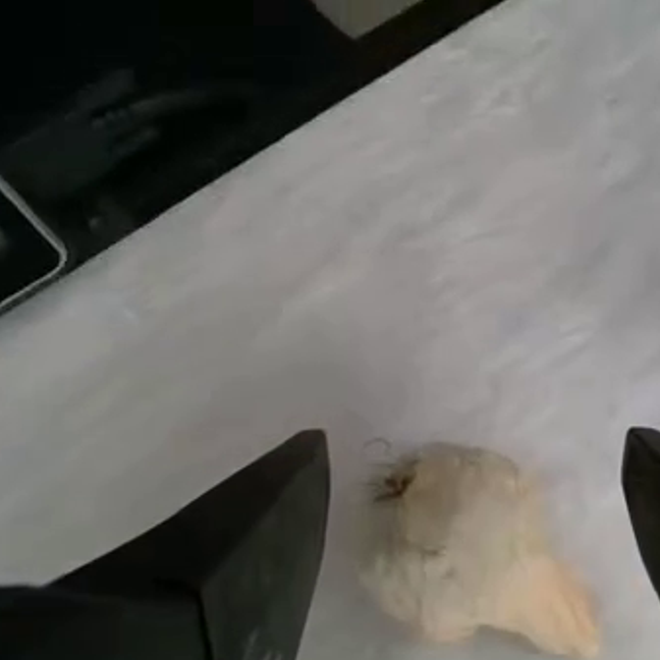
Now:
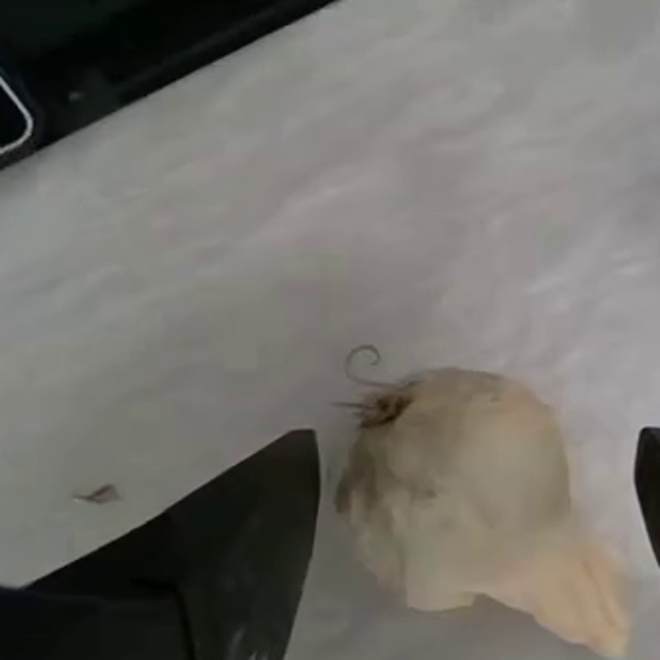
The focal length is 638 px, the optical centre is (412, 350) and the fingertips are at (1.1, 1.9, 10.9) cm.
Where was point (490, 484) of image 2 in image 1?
[481, 538]
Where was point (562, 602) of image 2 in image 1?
[544, 618]
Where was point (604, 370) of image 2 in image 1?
[564, 425]
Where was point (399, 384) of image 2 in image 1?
[402, 463]
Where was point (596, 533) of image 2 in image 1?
[565, 560]
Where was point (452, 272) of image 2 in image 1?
[430, 351]
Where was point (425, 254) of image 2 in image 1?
[406, 339]
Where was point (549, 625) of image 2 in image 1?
[535, 639]
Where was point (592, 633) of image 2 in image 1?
[569, 642]
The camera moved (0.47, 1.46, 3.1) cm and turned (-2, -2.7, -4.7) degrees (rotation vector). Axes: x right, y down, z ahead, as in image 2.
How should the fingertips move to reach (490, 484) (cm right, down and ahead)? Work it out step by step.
Match in image 1: (481, 538)
Lens distortion: small
Corrected for the turn = (481, 538) rotated by (2, 2.7, 4.7) degrees = (496, 521)
Disparity in y = 521 - 484 = 37 px
Pixels from centre = 521 - 350 = 171 px
Depth = (focal length * move down - pixels from centre * move ahead) / disparity = (638 * 1.46 - 171 * 3.1) / 37 = (931.48 - 530.1) / 37 = 401.38 / 37 = 10.8 cm
Right of the camera = (x - centre x) * depth / focal length = (490 - 412) * 10.8 / 638 = 1.3 cm
Down from the camera = (y - centre y) * depth / focal length = (484 - 350) * 10.8 / 638 = 2.3 cm
Offset = (right, down, depth) - fingertips = (1.3, 2.3, 10.8) - (1.1, 1.9, 10.9) = (0.2, 0.4, -0.1) cm
Is that point where the fingertips would close? yes
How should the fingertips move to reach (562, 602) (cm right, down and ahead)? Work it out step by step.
Match in image 1: (544, 618)
Lens distortion: small
Corrected for the turn = (544, 618) rotated by (2, 2.7, 4.7) degrees = (552, 606)
Disparity in x = 552 - 562 = -10 px
Pixels from centre = 552 - 412 = 140 px
Depth = (focal length * move right - pixels from centre * move ahead) / disparity = (638 * 0.47 - 140 * 3.1) / (-10) = (299.86 - 434) / (-10) = -134.14 / (-10) = 13.4 cm
Right of the camera = (x - centre x) * depth / focal length = (562 - 412) * 13.4 / 638 = 3.2 cm
Down from the camera = (y - centre y) * depth / focal length = (602 - 350) * 13.4 / 638 = 5.3 cm
Offset = (right, down, depth) - fingertips = (3.2, 5.3, 13.4) - (1.1, 1.9, 10.9) = (2.1, 3.4, 2.5) cm
Is that point where the fingertips would close? no
